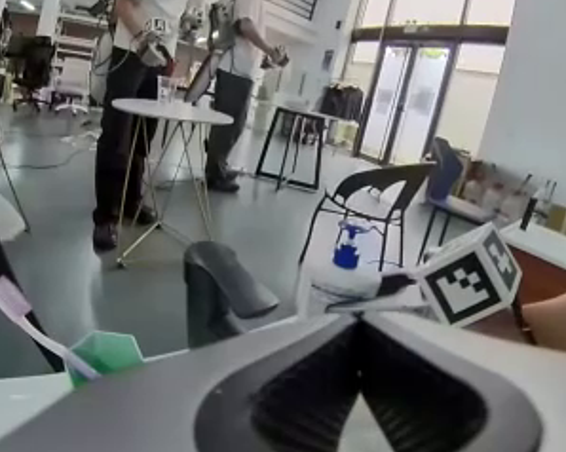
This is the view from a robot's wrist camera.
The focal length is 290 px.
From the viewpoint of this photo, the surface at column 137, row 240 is 139 cm away.
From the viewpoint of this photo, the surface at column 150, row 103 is 113 cm away.
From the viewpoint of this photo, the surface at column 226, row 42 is 187 cm away.
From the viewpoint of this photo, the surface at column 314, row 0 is 518 cm away.
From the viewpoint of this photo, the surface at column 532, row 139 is 247 cm away.
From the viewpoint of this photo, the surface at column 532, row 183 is 254 cm away.
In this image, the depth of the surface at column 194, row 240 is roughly 154 cm.
